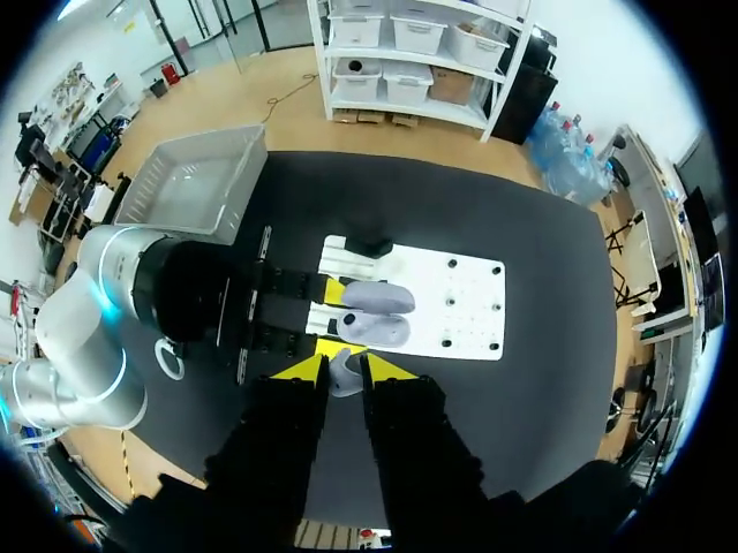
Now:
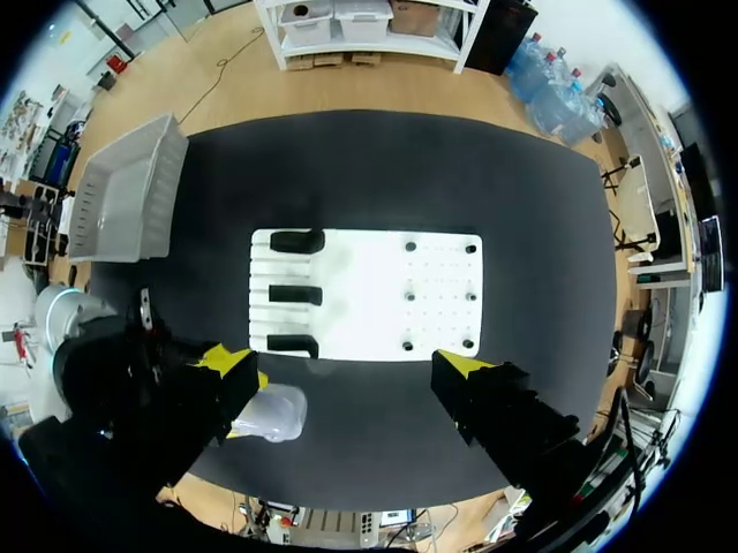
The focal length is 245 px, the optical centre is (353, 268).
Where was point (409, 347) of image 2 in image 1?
[448, 344]
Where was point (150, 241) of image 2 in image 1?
[226, 225]
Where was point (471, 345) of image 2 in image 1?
[496, 348]
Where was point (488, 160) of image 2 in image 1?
[510, 207]
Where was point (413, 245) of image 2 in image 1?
[454, 263]
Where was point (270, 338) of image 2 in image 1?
[333, 322]
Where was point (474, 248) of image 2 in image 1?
[499, 269]
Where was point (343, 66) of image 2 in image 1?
[383, 125]
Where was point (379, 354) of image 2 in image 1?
[424, 347]
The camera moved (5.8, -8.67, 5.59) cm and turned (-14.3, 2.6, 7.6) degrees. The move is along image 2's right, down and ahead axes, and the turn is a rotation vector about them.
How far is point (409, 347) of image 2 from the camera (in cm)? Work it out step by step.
In image 1: (448, 344)
Lens distortion: too large to triangulate
Depth by eye ≈ 27.5 cm
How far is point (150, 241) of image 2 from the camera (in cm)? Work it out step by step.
In image 1: (226, 225)
Lens distortion: too large to triangulate
Depth by eye ≈ 25.8 cm
